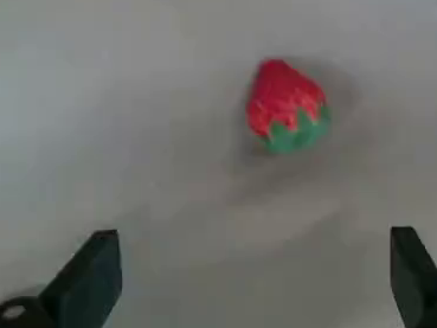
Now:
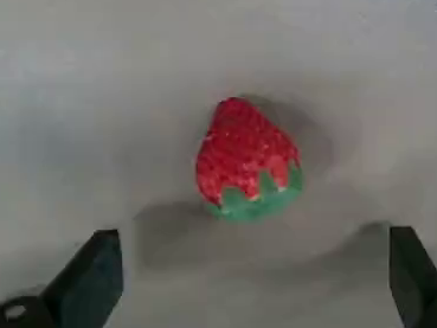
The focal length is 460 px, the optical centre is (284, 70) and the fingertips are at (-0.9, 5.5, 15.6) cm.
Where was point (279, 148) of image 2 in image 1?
[310, 92]
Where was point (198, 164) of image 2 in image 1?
[249, 108]
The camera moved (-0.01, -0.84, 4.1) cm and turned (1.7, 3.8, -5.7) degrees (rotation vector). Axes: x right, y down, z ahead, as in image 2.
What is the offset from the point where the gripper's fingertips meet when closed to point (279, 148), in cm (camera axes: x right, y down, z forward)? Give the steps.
Same point in image 1: (310, 92)
Lens distortion: small
Without the rotation = (310, 92) rotated by (-1.7, -3.8, 5.7) degrees = (277, 107)
Parallax in y = 107 − 148 = -41 px
Pixels from centre = 107 − 70 = 37 px
Depth = (focal length × move down − pixels from centre × move ahead) ÷ parallax = (460 × (-0.84) − 37 × 4.1) ÷ (-41) = (-386.4 − 151.7) ÷ (-41) = -538.1 ÷ (-41) = 13.1 cm
Right of the camera = (x − centre x) × depth ÷ focal length = (279 − 284) × 13.1 ÷ 460 = -0.1 cm
Down from the camera = (y − centre y) × depth ÷ focal length = (148 − 70) × 13.1 ÷ 460 = 2.2 cm
Offset = (right, down, depth) − fingertips = (-0.1, 2.2, 13.1) − (-0.9, 5.5, 15.6) = (0.8, -3.3, -2.5) cm
Between the fingers? no
